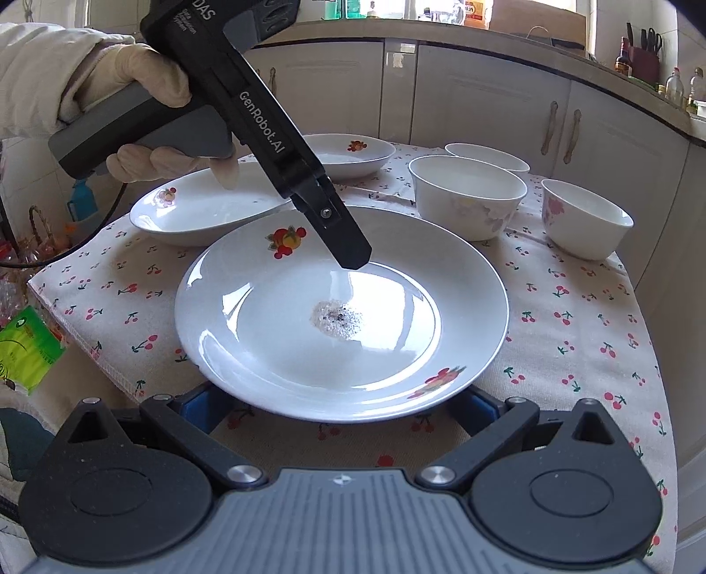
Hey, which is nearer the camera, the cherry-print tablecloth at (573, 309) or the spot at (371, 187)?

the cherry-print tablecloth at (573, 309)

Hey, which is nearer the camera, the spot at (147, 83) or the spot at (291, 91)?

the spot at (147, 83)

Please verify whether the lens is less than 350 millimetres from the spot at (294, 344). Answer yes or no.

yes

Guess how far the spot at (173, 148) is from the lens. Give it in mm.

159 millimetres

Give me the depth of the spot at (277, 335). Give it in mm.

161 millimetres

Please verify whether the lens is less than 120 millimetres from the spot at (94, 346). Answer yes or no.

no

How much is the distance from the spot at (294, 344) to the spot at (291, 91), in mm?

905 millimetres

